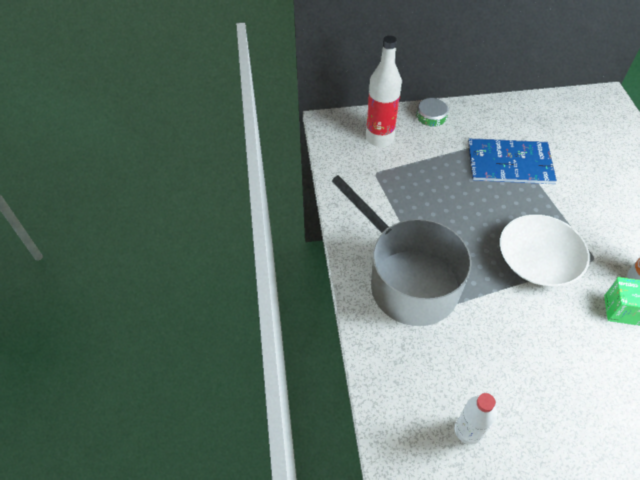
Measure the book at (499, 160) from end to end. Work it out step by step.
Physical size ≈ 20.8 cm
Endpoints: (470, 159), (552, 163)
Size in the image = √((552 - 470)² + (163 - 159)²) = 82 px
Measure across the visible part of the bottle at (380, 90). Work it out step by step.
Physical size ≈ 7.3 cm
Endpoints: (369, 89), (399, 92)
Size in the image = √((399 - 369)² + (92 - 89)²) = 30 px
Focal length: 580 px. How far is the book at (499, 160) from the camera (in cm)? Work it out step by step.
Distance = focal length · physical size / size in the image = 580 · 20.8 / 82 = 147.1 cm
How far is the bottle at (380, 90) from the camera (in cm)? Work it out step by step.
Distance = focal length · physical size / size in the image = 580 · 7.3 / 30 = 141.1 cm
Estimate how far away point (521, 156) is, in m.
1.497
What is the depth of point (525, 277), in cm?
123.6
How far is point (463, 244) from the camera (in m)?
1.210
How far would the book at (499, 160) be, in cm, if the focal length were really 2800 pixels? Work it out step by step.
Distance = focal length · physical size / size in the image = 2800 · 20.8 / 82 = 710.2 cm
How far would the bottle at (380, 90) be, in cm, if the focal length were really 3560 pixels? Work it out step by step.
Distance = focal length · physical size / size in the image = 3560 · 7.3 / 30 = 866.3 cm
